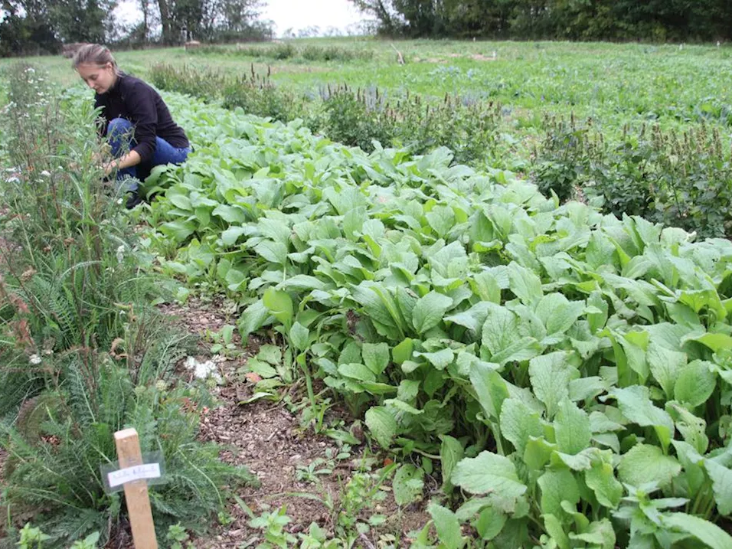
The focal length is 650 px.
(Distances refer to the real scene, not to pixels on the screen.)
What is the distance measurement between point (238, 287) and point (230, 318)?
0.17m

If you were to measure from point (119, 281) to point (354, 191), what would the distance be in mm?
1468

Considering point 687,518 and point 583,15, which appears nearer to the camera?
point 687,518

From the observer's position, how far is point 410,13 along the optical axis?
38.9m

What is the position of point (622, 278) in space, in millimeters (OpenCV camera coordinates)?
(1059, 16, 2639)

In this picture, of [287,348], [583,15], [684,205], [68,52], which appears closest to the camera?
[287,348]

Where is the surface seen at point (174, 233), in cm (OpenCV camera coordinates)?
(-123, -27, 428)

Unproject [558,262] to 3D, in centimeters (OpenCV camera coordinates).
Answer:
(85, -5, 284)

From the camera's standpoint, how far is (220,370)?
9.69 feet

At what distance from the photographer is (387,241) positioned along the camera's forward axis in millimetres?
3106

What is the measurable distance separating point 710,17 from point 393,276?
1150 inches

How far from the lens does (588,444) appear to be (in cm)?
188

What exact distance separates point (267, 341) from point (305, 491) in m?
1.07

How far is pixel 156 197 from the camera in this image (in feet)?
15.5

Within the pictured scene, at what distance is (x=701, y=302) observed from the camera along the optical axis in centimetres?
237

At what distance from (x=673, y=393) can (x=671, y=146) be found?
8.91 ft

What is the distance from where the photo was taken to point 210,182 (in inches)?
186

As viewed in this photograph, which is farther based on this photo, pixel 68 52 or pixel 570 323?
pixel 68 52

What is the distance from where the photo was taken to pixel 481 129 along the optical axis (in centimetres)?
576

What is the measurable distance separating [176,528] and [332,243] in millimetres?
1637

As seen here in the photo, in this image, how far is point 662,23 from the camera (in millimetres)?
28030

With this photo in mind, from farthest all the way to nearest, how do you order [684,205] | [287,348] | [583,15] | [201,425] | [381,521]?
[583,15] > [684,205] > [287,348] > [201,425] > [381,521]

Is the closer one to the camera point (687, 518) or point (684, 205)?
point (687, 518)
